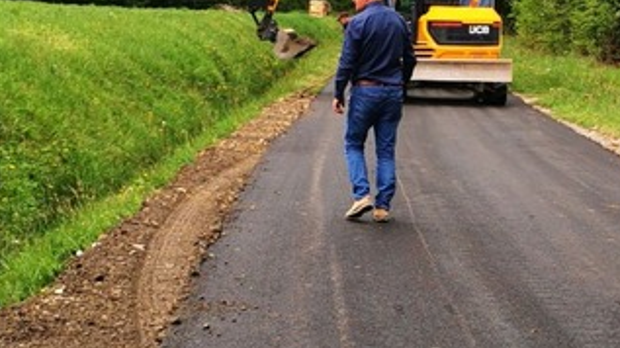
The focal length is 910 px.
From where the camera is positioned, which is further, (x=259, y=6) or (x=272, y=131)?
(x=259, y=6)

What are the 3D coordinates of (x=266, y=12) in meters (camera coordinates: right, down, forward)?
(-1.12, -4.24, 23.66)

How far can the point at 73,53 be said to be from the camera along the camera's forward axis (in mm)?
15278

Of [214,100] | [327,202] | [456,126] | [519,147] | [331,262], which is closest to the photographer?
[331,262]

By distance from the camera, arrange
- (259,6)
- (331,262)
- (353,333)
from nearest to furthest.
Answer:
(353,333) < (331,262) < (259,6)

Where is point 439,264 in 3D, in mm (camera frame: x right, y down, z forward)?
(953, 661, 6764)

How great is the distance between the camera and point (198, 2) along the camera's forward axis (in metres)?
68.4

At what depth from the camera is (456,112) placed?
18.5 meters

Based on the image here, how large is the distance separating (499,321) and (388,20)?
12.0 ft

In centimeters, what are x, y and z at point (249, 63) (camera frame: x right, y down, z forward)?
(-164, -303, 2475)

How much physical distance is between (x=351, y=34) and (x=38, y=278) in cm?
348

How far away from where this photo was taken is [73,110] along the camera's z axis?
1260 cm

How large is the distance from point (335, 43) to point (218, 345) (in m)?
39.6

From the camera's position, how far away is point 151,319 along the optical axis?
5555 millimetres

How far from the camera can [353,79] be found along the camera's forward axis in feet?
27.8

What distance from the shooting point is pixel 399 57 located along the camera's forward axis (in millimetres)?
8368

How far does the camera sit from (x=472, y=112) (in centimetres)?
1861

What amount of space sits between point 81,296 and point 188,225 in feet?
6.59

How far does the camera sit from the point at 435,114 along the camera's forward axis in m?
18.0

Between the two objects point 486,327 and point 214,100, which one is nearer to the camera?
point 486,327

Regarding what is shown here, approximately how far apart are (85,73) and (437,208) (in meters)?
7.78

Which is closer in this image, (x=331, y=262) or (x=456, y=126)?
(x=331, y=262)

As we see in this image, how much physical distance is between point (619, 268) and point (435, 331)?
2131 millimetres
